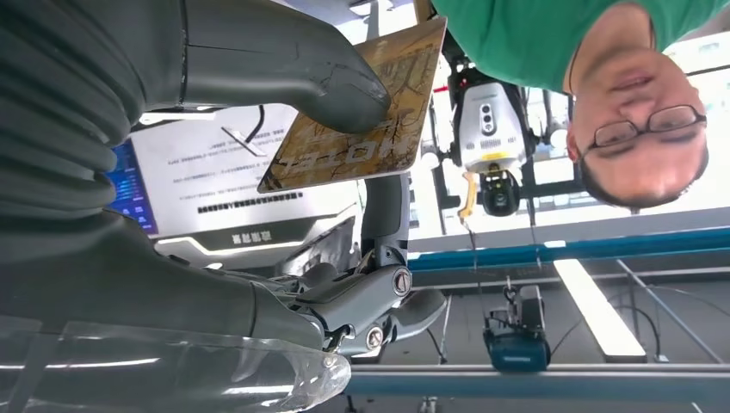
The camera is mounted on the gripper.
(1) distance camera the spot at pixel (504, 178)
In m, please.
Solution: 1.51 m
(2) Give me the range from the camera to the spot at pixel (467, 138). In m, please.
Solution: 1.46 m
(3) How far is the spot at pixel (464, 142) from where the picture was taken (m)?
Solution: 1.46 m
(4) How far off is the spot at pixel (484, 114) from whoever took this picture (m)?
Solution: 1.43 m
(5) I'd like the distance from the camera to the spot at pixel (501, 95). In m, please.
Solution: 1.42 m
